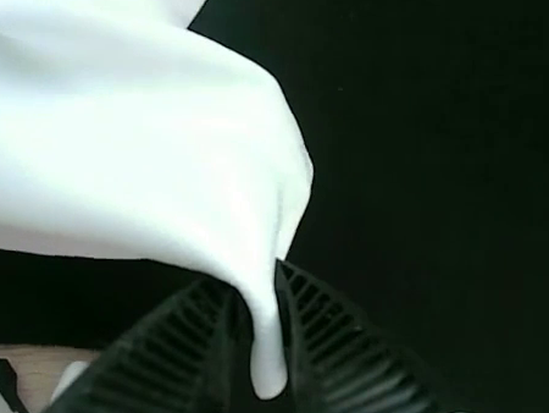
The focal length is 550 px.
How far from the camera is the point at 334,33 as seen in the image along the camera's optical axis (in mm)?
206

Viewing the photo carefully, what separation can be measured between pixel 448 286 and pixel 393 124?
0.248 feet

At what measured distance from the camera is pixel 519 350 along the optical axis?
248 millimetres

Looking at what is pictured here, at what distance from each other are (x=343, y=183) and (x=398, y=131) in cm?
3.0

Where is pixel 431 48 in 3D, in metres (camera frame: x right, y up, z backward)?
(0.061, 0.061, -0.210)

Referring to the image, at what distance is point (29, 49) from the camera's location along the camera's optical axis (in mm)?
152

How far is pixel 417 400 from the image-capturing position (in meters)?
0.088

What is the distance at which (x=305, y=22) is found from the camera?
8.08 inches

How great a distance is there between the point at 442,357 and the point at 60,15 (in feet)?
0.664

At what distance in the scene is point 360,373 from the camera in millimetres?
94

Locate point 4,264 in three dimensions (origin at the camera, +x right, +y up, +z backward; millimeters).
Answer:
(-100, -21, -212)

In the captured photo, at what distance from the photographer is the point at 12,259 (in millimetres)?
212

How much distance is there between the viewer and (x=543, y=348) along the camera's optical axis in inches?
9.84

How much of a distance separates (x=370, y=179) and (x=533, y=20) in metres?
0.091

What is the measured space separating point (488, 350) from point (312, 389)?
181 mm

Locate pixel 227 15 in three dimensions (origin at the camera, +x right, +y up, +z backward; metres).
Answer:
(-0.017, 0.071, -0.203)

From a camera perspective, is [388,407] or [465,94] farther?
[465,94]

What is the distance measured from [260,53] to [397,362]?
0.143 meters

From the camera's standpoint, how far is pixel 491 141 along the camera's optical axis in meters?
0.221

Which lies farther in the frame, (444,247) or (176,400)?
(444,247)
